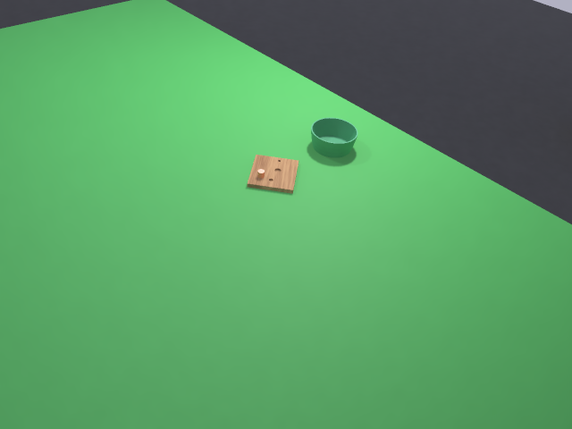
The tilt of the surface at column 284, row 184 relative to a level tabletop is 2°.
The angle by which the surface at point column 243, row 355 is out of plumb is 90°.
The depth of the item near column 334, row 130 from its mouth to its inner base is 42 millimeters.
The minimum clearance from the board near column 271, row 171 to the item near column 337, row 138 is 61 millimeters.
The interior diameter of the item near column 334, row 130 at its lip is 101 millimeters.
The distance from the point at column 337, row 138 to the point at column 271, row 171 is 217 millimeters.
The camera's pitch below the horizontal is 42°.
